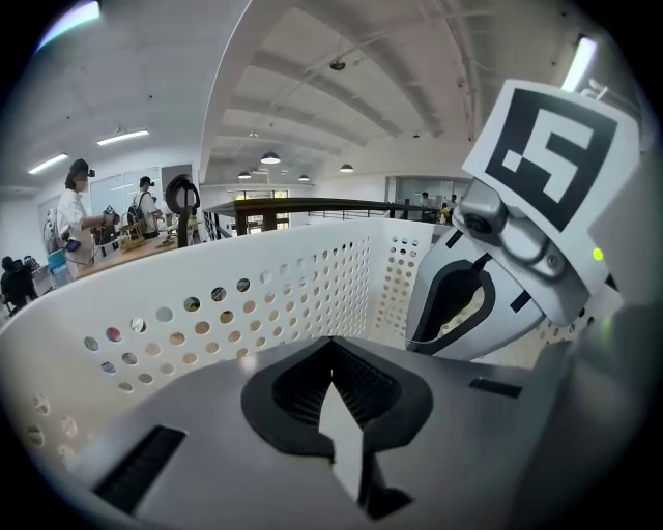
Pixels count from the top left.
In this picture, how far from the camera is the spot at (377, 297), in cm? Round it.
Approximately 26 cm

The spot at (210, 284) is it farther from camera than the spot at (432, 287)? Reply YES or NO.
NO

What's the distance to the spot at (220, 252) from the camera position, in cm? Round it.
Approximately 9 cm

